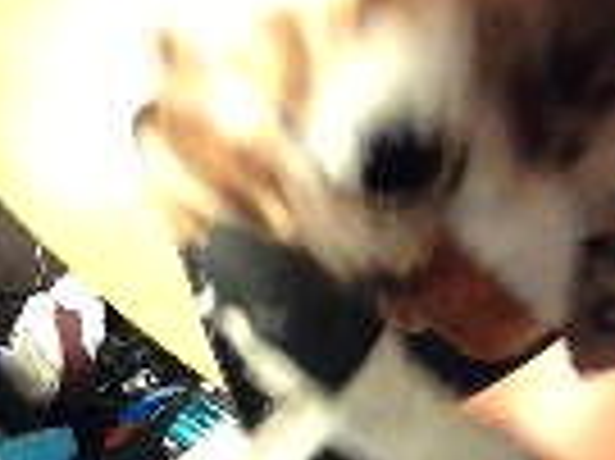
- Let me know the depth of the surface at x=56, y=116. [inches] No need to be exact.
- 22 inches.
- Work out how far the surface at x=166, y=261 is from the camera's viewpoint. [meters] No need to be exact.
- 0.52 meters.
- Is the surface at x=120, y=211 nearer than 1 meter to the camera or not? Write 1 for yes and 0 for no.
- 1
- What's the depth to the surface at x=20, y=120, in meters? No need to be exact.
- 0.57 meters.
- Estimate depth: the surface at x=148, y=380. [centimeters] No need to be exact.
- 102 centimeters.
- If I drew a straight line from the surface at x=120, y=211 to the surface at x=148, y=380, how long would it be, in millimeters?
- 740 millimeters.
